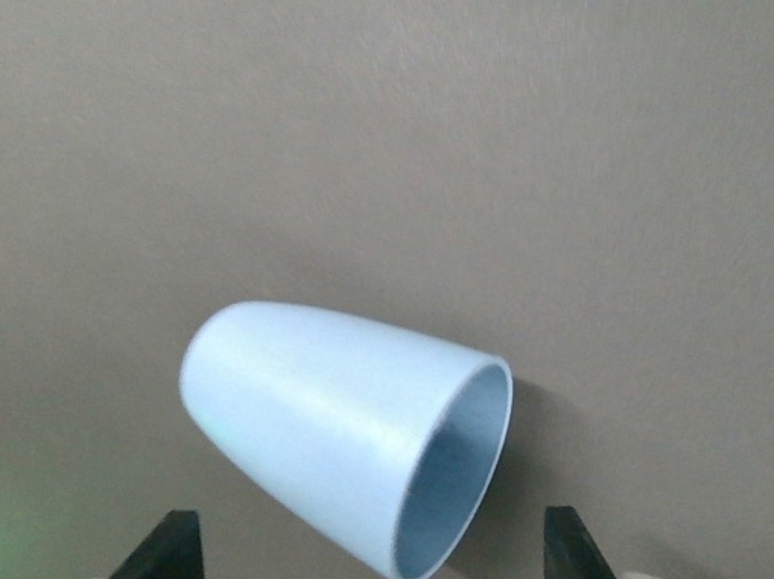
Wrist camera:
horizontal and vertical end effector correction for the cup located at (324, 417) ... left 1.5 cm and up 3.5 cm
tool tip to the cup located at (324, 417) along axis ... 0.8 cm
